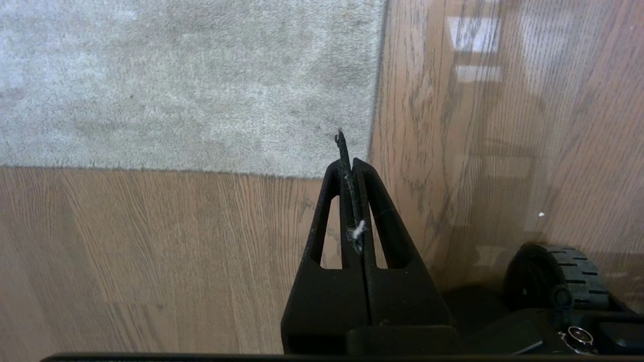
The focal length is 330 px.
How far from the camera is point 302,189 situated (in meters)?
0.514

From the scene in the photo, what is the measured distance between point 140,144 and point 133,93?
7.4 centimetres

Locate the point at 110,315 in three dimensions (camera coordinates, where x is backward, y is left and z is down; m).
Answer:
(-0.662, 0.434, 0.266)

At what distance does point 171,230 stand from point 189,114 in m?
0.212

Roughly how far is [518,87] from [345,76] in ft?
0.778

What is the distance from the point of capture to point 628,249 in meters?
0.535

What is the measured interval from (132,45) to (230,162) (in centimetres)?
19.8

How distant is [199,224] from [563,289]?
545 mm

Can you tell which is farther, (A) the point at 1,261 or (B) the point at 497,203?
(A) the point at 1,261

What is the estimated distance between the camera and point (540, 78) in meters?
0.433

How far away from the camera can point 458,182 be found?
0.500 metres

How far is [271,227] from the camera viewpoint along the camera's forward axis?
0.542 metres

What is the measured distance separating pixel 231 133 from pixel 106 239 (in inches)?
13.05

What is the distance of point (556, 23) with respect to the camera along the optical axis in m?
0.405

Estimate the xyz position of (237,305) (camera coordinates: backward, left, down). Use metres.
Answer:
(-0.619, 0.162, 0.227)

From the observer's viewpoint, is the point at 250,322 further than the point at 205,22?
Yes

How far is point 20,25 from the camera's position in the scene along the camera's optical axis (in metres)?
0.425

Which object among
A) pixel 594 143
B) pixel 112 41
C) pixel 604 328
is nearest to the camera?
pixel 604 328

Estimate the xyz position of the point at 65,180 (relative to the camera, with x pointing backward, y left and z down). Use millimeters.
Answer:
(-536, 426, -9)

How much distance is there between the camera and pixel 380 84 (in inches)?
17.51

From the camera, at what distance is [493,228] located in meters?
0.530

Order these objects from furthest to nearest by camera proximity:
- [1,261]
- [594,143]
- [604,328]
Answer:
[1,261], [594,143], [604,328]

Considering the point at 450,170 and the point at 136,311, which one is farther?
the point at 136,311
